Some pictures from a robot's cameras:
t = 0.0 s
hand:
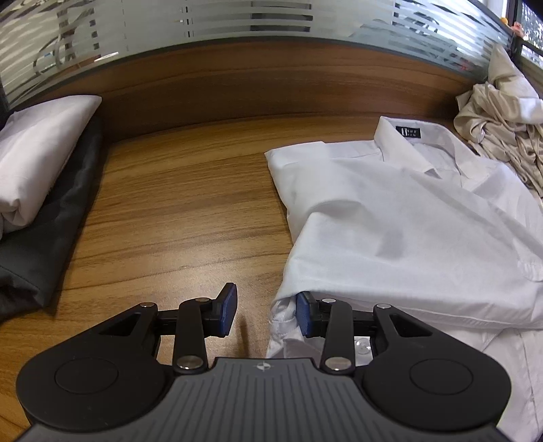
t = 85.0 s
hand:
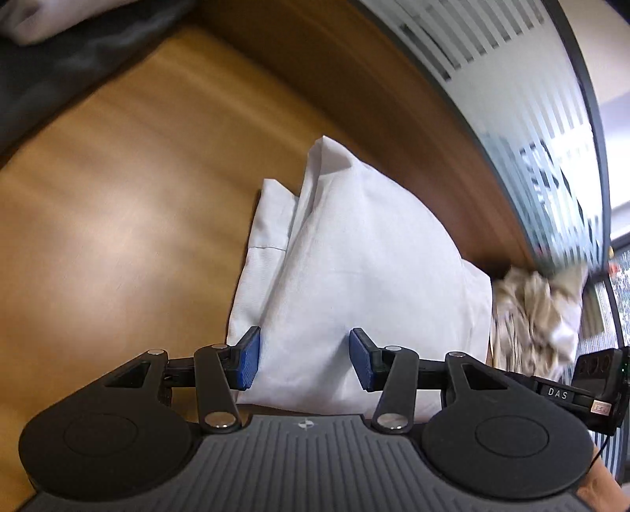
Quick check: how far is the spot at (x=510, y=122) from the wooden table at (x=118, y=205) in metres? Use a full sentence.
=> The real-world distance between the spot at (x=510, y=122) and the wooden table at (x=118, y=205) is approximately 0.410 m.
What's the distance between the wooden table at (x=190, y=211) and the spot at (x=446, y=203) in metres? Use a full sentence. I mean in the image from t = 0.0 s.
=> The wooden table at (x=190, y=211) and the spot at (x=446, y=203) are 0.266 m apart.
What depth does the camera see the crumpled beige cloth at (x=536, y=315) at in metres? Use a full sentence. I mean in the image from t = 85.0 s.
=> From the lens, the crumpled beige cloth at (x=536, y=315) is about 0.479 m away.
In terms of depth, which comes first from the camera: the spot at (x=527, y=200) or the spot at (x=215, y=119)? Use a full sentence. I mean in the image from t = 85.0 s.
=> In the comparison between the spot at (x=527, y=200) and the spot at (x=215, y=119), the closer to the camera is the spot at (x=215, y=119).
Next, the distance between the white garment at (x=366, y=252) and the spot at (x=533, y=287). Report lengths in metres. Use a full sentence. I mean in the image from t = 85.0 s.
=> From the white garment at (x=366, y=252) to the spot at (x=533, y=287) it is 0.570 m.
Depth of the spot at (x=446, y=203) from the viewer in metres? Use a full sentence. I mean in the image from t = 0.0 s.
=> The z-distance from the camera to the spot at (x=446, y=203) is 0.202 m.
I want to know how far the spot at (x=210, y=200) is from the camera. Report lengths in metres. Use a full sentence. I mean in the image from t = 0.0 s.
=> The distance from the camera to the spot at (x=210, y=200) comes out to 0.280 m.
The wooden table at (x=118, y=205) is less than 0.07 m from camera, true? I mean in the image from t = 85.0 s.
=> no
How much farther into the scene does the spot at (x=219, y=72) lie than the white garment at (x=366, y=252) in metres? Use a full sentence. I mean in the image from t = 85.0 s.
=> The difference in camera distance, the spot at (x=219, y=72) minus the white garment at (x=366, y=252), is 0.073 m.
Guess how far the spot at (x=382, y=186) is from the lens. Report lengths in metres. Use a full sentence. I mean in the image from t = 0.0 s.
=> Measured from the camera, the spot at (x=382, y=186) is 0.206 m away.
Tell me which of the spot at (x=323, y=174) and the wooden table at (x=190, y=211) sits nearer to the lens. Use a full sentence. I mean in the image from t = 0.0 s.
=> Of the spot at (x=323, y=174) and the wooden table at (x=190, y=211), the lower depth value goes to the spot at (x=323, y=174).
